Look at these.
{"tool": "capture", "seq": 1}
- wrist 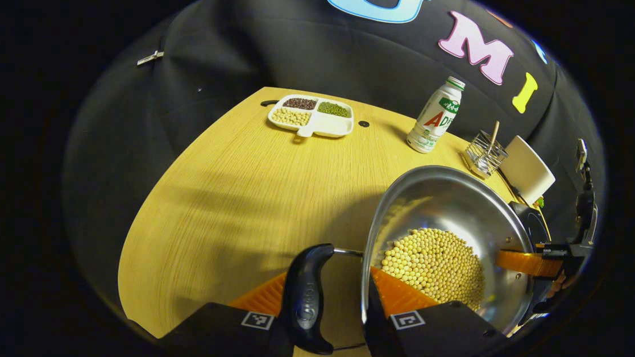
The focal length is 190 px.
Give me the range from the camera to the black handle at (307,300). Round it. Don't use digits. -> Eight centimetres.
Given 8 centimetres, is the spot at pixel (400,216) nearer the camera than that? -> No.
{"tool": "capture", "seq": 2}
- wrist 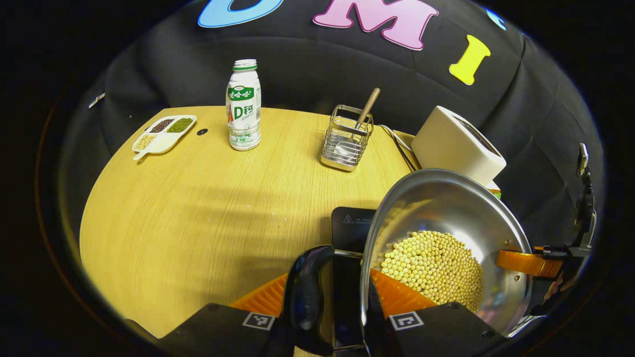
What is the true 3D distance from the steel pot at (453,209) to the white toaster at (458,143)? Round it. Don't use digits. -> Eighteen centimetres.
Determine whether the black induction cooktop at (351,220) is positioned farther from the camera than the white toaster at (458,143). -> No.
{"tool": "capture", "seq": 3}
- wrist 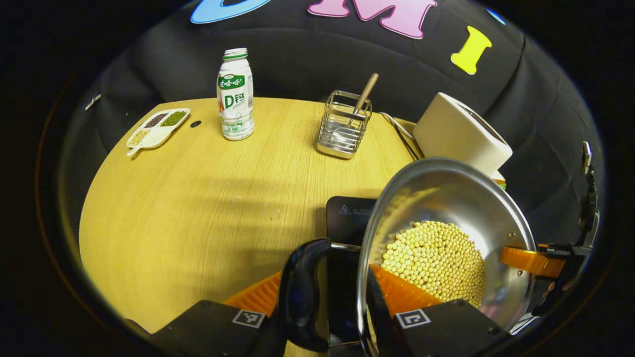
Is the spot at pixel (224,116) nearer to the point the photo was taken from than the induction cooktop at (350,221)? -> No.
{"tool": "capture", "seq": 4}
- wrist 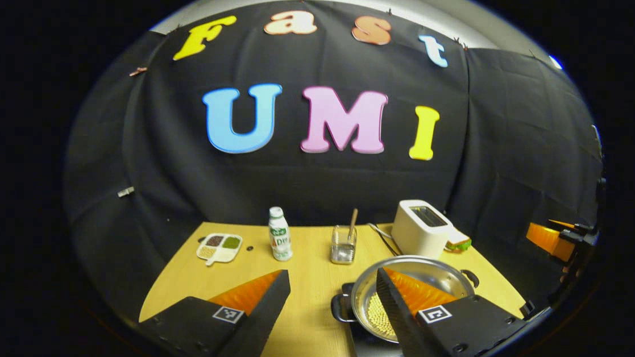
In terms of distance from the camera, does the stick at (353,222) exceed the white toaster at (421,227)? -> Yes.
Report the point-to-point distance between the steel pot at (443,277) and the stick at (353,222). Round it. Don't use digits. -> Thirty-six centimetres.
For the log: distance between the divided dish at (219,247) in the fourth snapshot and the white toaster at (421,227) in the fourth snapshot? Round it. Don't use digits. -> Sixty-eight centimetres.
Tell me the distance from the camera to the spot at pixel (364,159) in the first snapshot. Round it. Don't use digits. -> Twenty-nine centimetres.
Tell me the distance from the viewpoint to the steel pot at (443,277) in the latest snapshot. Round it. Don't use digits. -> Twenty-nine centimetres.
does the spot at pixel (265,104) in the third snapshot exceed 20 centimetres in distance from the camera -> Yes.
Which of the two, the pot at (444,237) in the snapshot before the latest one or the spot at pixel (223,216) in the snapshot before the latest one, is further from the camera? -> The spot at pixel (223,216) in the snapshot before the latest one.
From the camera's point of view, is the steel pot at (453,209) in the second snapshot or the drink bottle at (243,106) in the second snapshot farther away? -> The drink bottle.
